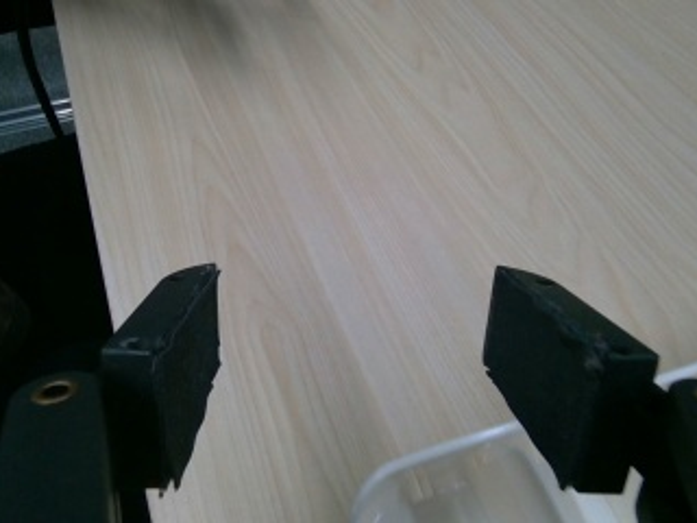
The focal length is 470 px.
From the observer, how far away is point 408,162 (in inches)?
11.68

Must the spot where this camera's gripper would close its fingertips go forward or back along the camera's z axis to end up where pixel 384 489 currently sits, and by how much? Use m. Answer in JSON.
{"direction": "forward", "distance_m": 0.086}

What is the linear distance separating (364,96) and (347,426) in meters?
0.217

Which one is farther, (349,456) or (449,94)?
(449,94)

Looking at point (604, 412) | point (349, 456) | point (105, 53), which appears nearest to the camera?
point (604, 412)

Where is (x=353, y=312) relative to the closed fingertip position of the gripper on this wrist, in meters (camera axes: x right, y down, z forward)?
(0.004, 0.017, 0.129)

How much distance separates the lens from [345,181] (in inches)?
11.21

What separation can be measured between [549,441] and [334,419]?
0.473 feet

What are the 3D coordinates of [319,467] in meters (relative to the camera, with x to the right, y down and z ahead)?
(-0.013, 0.089, 0.203)

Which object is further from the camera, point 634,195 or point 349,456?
point 634,195

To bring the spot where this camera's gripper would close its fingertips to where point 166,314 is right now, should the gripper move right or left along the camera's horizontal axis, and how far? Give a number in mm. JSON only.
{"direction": "left", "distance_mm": 28}

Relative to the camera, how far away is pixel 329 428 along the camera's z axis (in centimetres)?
21.2

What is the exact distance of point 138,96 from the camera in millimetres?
307

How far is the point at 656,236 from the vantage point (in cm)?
28.3

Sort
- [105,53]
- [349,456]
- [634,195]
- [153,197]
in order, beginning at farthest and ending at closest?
1. [105,53]
2. [634,195]
3. [153,197]
4. [349,456]

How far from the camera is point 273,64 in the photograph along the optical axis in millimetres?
334

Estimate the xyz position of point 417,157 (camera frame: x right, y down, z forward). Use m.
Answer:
(0.042, -0.064, 0.299)

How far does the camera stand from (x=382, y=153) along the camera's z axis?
0.299 meters

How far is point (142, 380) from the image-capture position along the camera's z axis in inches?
2.56

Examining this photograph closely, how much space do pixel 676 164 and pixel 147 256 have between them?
12.76 inches

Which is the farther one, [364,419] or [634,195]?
[634,195]

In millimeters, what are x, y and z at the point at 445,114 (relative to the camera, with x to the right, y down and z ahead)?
(64, -98, 321)

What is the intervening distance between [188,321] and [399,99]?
0.927 ft

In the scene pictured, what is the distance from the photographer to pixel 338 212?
27.3cm

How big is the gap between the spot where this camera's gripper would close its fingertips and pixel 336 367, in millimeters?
121

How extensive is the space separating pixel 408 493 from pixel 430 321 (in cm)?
8.2
